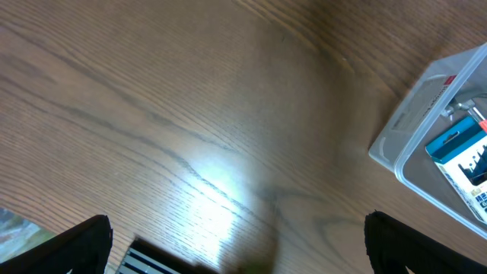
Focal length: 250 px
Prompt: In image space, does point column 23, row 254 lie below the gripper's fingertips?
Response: Yes.

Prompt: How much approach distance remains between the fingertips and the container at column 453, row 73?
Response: Around 207 mm forward.

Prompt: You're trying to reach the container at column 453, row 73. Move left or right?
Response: Pretty sure it's right.

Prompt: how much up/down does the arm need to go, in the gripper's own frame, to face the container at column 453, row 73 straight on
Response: About 17 mm up.

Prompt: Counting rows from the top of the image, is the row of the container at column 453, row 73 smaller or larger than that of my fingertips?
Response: The row number is smaller for the container at column 453, row 73.

